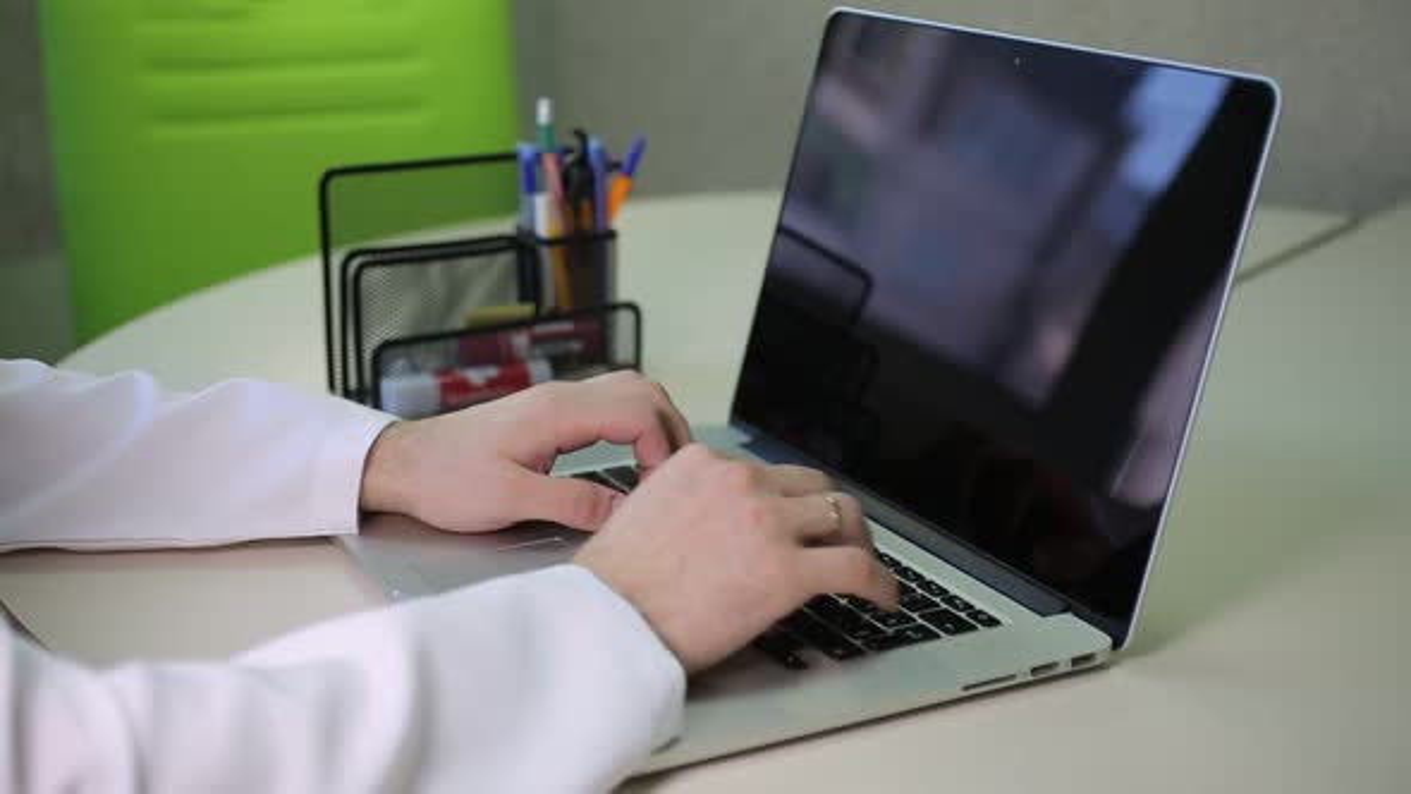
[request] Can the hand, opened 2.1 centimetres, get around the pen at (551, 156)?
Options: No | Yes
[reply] Yes
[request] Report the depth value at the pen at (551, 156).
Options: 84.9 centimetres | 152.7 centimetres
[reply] 152.7 centimetres
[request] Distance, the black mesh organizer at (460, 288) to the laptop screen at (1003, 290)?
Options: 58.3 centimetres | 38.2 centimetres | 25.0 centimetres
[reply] 38.2 centimetres
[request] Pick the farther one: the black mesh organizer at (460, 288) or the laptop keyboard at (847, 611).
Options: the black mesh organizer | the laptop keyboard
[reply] the black mesh organizer
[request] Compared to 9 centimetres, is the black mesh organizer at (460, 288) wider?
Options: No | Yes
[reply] Yes
